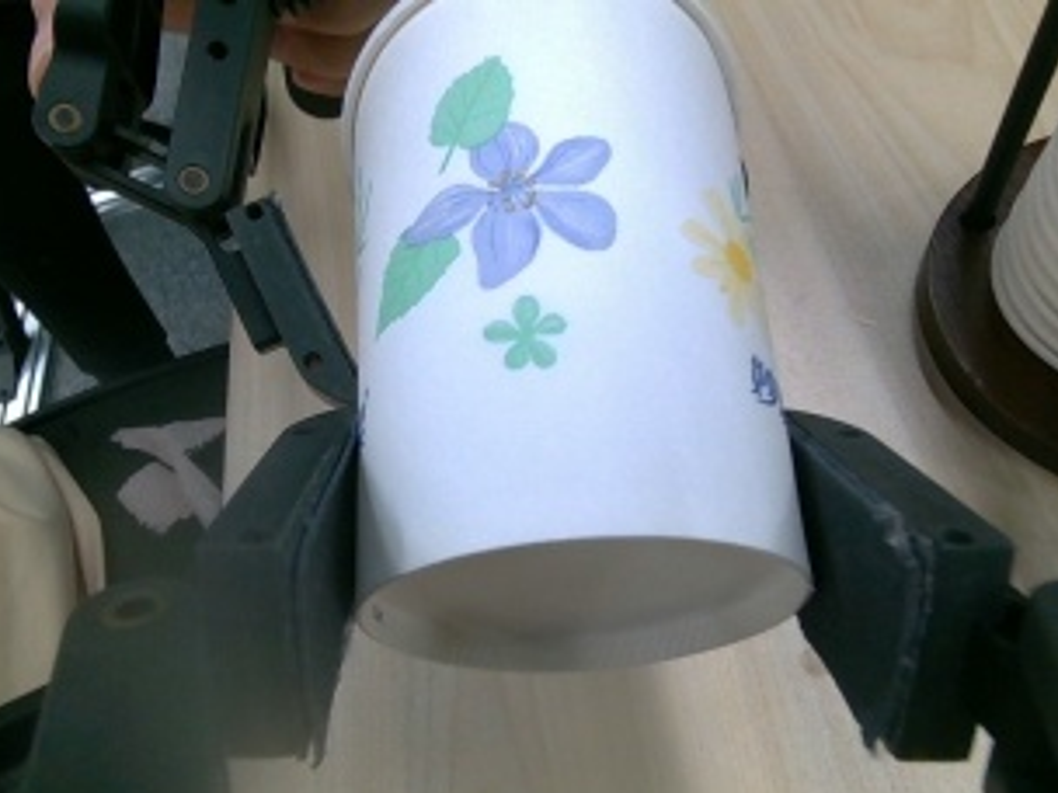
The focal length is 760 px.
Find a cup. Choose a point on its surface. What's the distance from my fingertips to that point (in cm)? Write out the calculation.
Where the fingertips would meet: at (559, 460), depth ≈ 11.2 cm
Cup: at (565, 349), depth ≈ 7.4 cm
Ahead = object depth - fingertip depth = 7.4 - 11.2 = -3.8 cm
Right of the fingertips ≈ -0.2 cm
Down from the fingertips ≈ -1.3 cm
Straight-line distance = √(ahead² + right² + down²) = √((-3.8)² + (-0.2)² + (-1.3)²) = 4.0 cm
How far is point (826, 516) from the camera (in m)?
0.082
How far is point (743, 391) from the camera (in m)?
0.079
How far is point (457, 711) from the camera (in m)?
0.186
